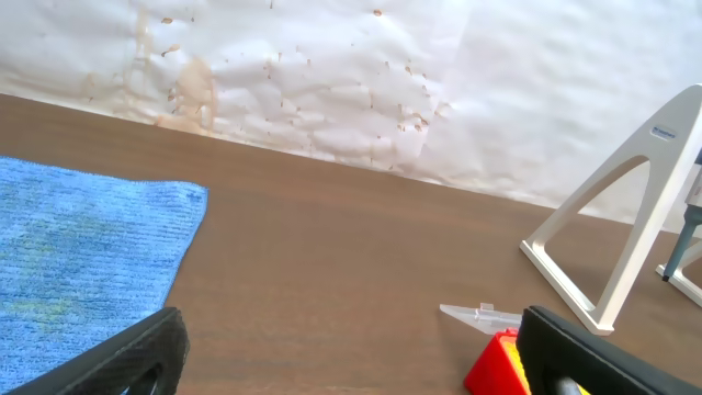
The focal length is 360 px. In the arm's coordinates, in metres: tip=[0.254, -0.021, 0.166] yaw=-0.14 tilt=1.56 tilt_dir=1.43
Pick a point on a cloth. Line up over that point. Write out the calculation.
Cloth: at (99, 230)
Where the gripper would land: below the image
Error right in the image ≈ -0.206 m
Error up in the image ≈ 0.197 m
Image right, in the arm's axes = (cos(yaw), sin(yaw)) = (cos(-0.14), sin(-0.14)) = (0.990, -0.140)
Image up, in the arm's axes = (-sin(yaw), cos(yaw)) = (0.140, 0.990)
Move = error right × image right + error up × image up = -0.206 × (0.990, -0.140) + 0.197 × (0.140, 0.990) = (-0.176, 0.224) m
New position = tip + move = (0.254, -0.021) + (-0.176, 0.224) = (0.078, 0.203) m
Length of the move = √((-0.176)² + 0.224²) = 0.285 m
Lined up before moving (within 0.02 m)? 0.285 ≥ 0.02, so no
